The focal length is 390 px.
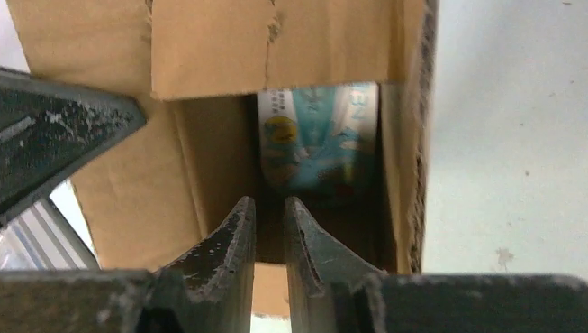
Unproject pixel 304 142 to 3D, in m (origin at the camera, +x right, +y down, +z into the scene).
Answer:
(0.006, -0.015, 0.237)

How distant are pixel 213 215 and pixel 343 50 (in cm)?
11.2

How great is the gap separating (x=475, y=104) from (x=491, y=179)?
0.204 feet

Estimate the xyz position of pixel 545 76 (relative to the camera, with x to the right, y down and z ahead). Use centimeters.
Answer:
(19.2, -6.9, 30.5)

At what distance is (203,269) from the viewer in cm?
8.0

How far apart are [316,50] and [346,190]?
0.139 meters

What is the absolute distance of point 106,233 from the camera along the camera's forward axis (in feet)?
0.542

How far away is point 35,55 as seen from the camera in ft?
0.422

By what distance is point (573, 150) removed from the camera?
0.289 metres

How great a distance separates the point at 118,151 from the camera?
15.5cm

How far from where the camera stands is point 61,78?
13.5 cm

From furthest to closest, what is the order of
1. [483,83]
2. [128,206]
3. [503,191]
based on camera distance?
[483,83] > [503,191] > [128,206]

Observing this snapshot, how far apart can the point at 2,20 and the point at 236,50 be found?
47.7 cm

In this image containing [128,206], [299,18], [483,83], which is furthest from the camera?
[483,83]

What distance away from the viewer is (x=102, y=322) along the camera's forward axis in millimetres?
32

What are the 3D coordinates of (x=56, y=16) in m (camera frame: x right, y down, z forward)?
(-0.082, -0.052, 0.127)

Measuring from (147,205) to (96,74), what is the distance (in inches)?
2.38

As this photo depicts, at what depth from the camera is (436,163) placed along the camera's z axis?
32.6 centimetres

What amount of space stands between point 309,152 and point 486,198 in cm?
15.7

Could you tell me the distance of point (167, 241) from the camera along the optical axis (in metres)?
0.180

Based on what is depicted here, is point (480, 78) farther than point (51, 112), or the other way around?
point (480, 78)

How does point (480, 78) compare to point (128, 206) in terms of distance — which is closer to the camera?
point (128, 206)

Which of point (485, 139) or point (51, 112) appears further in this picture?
point (485, 139)
